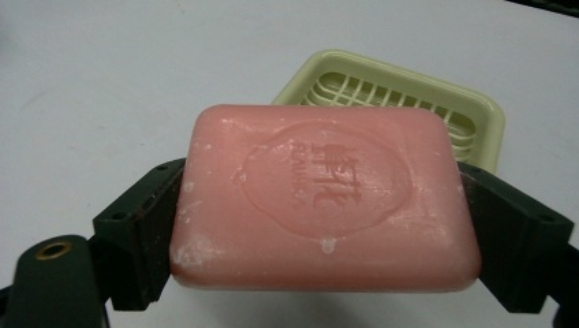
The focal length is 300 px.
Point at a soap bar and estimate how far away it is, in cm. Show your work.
Pixel: (322, 208)
Edge pixels: (180, 196), (464, 200)
Apparent size = sqrt((464 - 180)^2 + (200 - 196)^2) = 284 px
Physical size ≈ 7.2 cm
Depth = focal length * physical size / apparent size = 300 * 7.2 / 284 = 7.6 cm
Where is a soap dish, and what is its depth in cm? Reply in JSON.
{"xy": [343, 78], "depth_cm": 20.5}
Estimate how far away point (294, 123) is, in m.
0.084
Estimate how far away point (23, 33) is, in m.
0.281
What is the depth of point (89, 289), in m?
0.051
